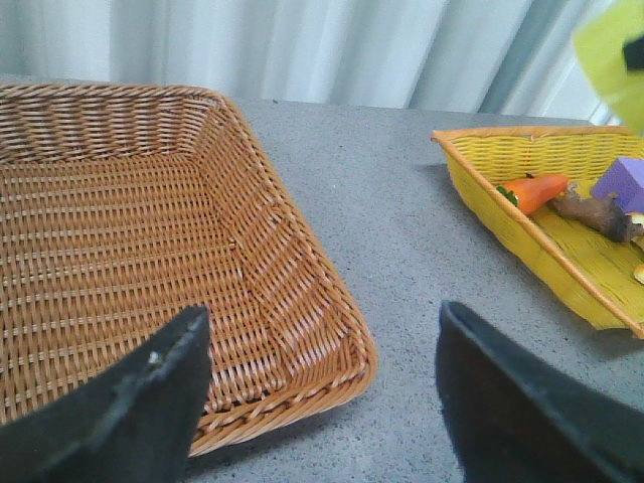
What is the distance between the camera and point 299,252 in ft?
1.125

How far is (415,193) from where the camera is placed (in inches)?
21.60

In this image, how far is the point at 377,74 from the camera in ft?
2.266

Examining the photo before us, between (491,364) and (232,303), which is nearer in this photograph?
(491,364)

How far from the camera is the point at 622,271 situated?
1.701 ft

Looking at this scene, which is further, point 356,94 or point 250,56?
point 356,94

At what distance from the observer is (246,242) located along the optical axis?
1.267ft

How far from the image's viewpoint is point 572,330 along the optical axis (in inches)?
17.29

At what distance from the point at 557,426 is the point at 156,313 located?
0.305 m

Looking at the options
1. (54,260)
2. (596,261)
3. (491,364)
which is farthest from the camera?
(596,261)

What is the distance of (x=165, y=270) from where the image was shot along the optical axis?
36.1cm

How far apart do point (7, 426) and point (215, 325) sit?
27.2 centimetres

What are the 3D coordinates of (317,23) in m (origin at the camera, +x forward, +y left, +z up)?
(0.620, 0.007, 0.245)

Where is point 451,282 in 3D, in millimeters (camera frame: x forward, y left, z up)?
(450, -117, -57)

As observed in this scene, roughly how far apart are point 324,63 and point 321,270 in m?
0.410

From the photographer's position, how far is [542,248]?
0.429 meters

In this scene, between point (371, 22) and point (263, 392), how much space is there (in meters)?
0.500

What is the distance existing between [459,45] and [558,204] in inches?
10.72

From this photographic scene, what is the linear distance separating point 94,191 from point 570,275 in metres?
0.398

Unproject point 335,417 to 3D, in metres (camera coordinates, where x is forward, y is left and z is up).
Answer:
(0.321, -0.008, -0.128)

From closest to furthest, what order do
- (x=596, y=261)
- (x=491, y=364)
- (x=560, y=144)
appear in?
(x=491, y=364) → (x=596, y=261) → (x=560, y=144)

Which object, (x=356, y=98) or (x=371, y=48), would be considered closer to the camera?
(x=371, y=48)

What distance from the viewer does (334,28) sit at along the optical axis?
62.8 centimetres
